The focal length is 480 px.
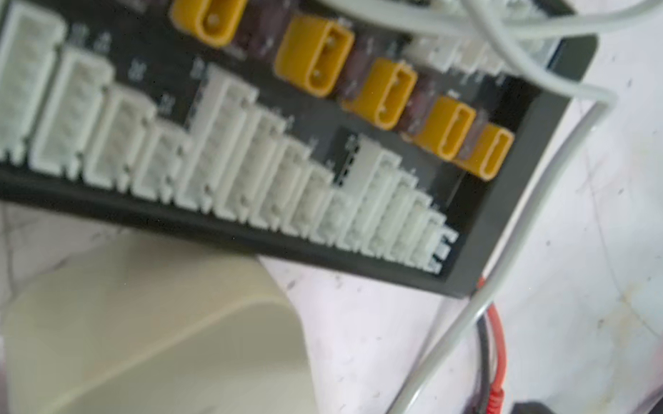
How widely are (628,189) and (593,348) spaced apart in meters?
0.083

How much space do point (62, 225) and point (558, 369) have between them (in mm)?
222

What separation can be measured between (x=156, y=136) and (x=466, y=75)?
0.063 m

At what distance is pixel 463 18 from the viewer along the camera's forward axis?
0.087 metres

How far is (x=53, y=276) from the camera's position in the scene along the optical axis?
83mm

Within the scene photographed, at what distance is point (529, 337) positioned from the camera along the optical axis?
0.676ft

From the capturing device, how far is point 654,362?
309mm

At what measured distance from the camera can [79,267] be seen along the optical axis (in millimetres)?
84

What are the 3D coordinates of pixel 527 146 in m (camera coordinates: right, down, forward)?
(0.045, -0.014, 0.116)

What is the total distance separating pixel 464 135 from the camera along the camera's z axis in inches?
3.90

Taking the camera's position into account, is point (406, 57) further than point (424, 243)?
No

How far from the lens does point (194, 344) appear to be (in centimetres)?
7.2

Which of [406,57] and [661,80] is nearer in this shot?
[406,57]

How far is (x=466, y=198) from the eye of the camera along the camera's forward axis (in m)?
0.115

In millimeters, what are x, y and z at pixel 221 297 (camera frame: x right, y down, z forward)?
(-18, 13, 76)

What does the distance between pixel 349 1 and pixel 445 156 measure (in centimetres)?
3.9

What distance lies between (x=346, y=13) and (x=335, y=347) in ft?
0.302

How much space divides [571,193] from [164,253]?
0.483 feet

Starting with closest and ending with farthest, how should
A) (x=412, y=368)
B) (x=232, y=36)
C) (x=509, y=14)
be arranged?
1. (x=232, y=36)
2. (x=509, y=14)
3. (x=412, y=368)

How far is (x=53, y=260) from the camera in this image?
0.272 feet

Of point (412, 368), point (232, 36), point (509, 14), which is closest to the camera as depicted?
point (232, 36)

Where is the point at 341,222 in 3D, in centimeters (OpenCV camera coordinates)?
(0.1, 0.2, 9.6)
